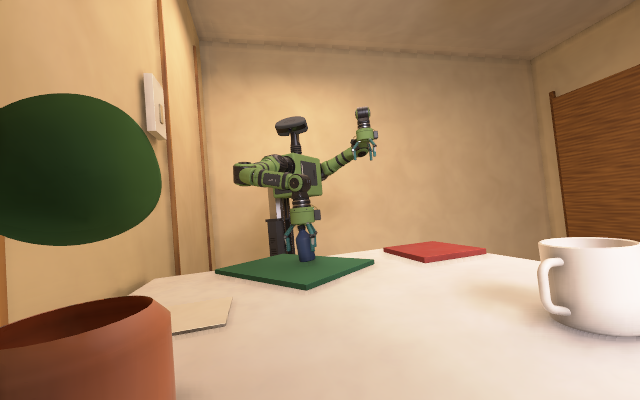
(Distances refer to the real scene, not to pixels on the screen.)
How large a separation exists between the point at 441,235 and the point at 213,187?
247.5cm

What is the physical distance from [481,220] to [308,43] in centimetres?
276.3

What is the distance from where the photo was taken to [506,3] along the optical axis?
244.2 cm

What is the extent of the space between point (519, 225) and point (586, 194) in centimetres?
70.1

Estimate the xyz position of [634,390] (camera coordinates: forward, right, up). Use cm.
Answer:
(23.7, 27.4, -16.6)

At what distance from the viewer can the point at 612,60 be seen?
2.749 meters

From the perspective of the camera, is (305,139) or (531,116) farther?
(531,116)

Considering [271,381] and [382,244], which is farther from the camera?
[382,244]

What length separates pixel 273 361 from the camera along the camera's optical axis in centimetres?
33.6

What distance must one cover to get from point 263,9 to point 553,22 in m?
2.914

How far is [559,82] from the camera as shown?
3.224 meters

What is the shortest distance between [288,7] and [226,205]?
1781 millimetres

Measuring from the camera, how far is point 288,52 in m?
2.771

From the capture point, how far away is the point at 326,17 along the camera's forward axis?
2414 mm

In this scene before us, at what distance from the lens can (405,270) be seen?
2.394 ft

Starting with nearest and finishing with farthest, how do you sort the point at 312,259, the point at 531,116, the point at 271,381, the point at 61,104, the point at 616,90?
the point at 61,104, the point at 271,381, the point at 312,259, the point at 616,90, the point at 531,116

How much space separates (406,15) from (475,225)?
2.341 m

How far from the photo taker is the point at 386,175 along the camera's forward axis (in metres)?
2.950

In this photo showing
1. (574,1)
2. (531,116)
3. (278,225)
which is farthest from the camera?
(531,116)

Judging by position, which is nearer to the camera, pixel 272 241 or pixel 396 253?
pixel 396 253

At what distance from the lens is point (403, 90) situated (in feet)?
10.047

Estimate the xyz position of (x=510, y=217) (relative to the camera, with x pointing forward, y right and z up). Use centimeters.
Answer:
(331.1, 231.8, -21.3)

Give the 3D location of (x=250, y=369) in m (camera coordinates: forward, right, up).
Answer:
(0.323, -0.083, -0.201)
